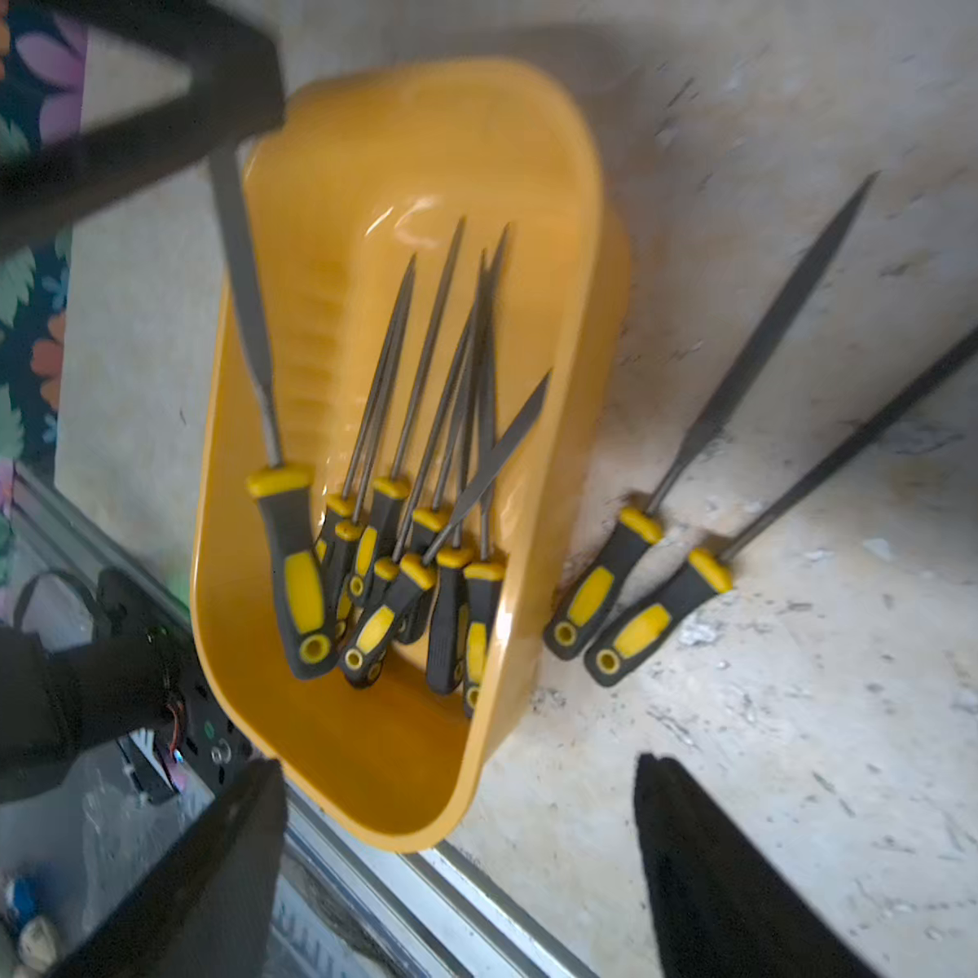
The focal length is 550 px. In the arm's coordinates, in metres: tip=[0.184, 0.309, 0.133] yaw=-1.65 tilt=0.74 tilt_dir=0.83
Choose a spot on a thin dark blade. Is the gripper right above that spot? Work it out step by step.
Thin dark blade: pixel (808, 273)
Where the gripper would land: (651, 632)
Error right in the image ≈ 0.042 m
Error up in the image ≈ 0.108 m
Image right, in the arm's axes = (cos(yaw), sin(yaw)) = (cos(-1.65), sin(-1.65)) = (-0.079, -0.997)
Image up, in the arm's axes = (-sin(yaw), cos(yaw)) = (0.997, -0.079)
Move = error right × image right + error up × image up = 0.042 × (-0.079, -0.997) + 0.108 × (0.997, -0.079) = (0.104, -0.050) m
New position = tip + move = (0.184, 0.309) + (0.104, -0.050) = (0.288, 0.259) m
Length of the move = √(0.104² + (-0.050)²) = 0.115 m
Lined up (within 0.02 m)? 0.115 ≥ 0.02, so no
